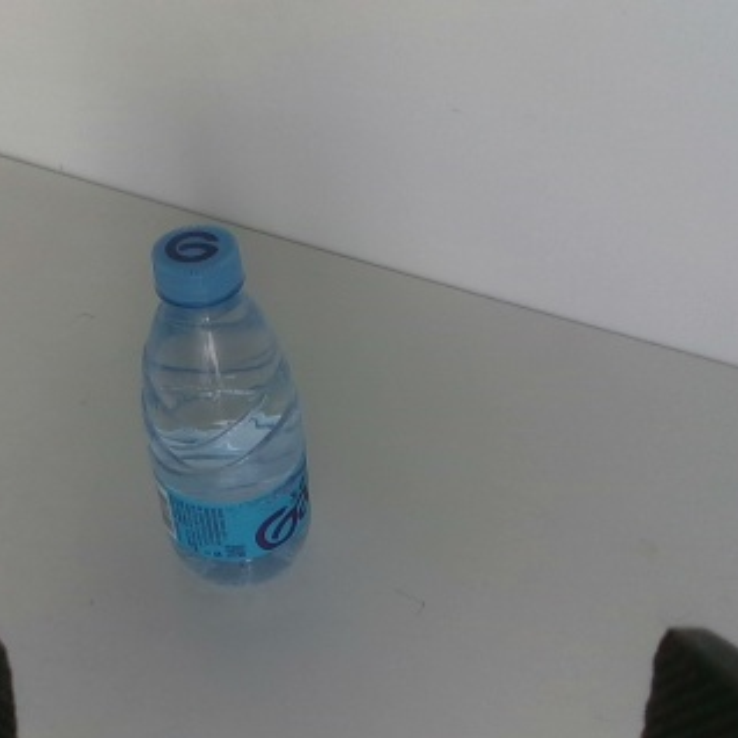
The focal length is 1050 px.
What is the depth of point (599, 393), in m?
0.543
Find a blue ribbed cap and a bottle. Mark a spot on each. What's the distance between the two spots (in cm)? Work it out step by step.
Blue ribbed cap: at (196, 254), depth ≈ 36.7 cm
Bottle: at (221, 407), depth ≈ 39.4 cm
Gap across the image ≈ 5.4 cm
Depth gap = 39.4 - 36.7 = 2.7 cm
Distance = sqrt(gap across the image^2 + depth gap^2) = sqrt(5.4^2 + 2.7^2) = 6.0 cm
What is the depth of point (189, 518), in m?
0.438
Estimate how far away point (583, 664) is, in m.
0.430
